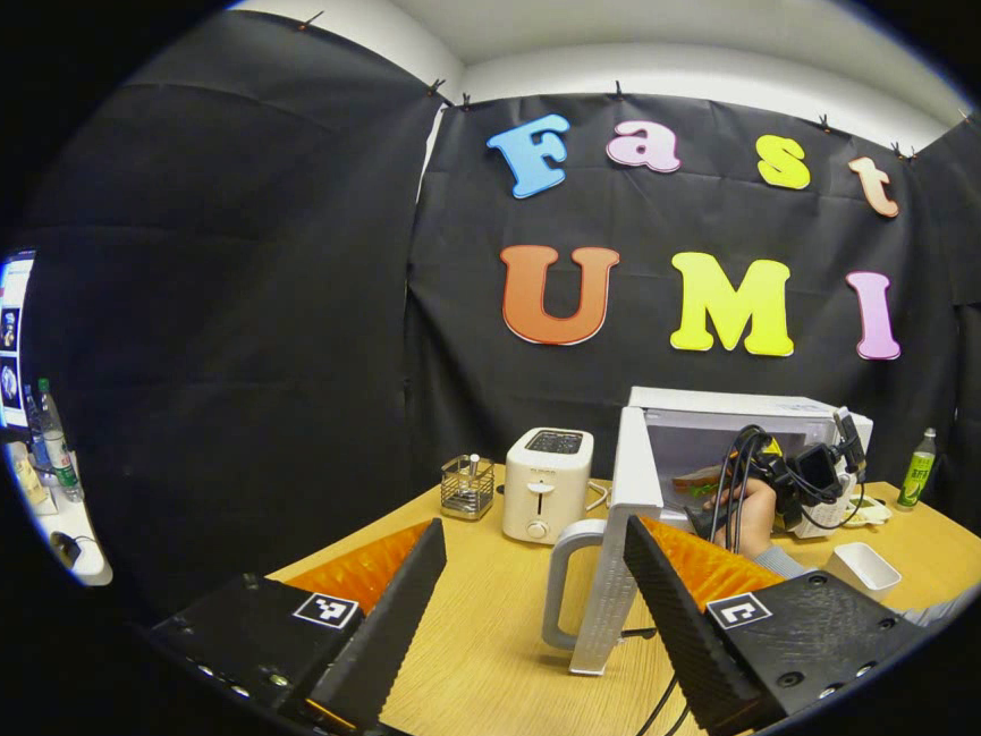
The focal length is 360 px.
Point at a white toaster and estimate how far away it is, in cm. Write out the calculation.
Location: (546, 463)
Edges: (505, 480), (585, 490)
Apparent size = √((585 - 505)² + (490 - 480)²) = 81 px
True size ≈ 11.1 cm
Depth = focal length · true size / apparent size = 360 · 11.1 / 81 = 49.3 cm
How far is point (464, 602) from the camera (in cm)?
33.1
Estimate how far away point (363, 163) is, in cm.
71.1
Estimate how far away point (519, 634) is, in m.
0.283
